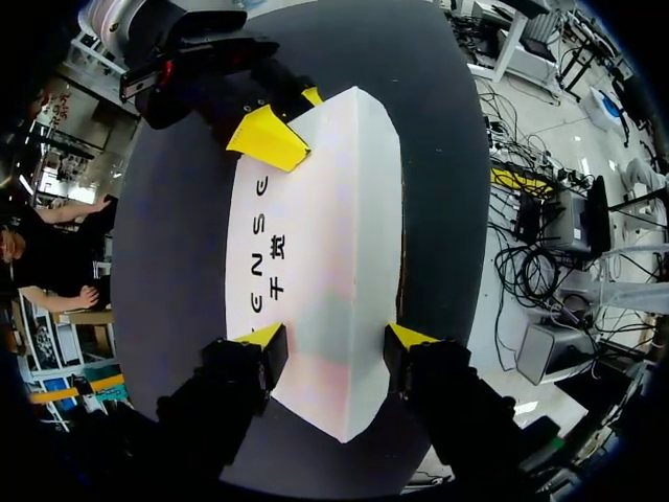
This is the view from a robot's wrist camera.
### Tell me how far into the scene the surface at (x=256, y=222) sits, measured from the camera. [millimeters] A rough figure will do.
141 millimeters

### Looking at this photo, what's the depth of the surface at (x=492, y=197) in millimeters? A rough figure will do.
754 millimeters

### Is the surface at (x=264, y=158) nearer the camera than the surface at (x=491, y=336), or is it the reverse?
the surface at (x=264, y=158)

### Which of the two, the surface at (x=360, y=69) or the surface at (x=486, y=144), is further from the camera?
the surface at (x=360, y=69)

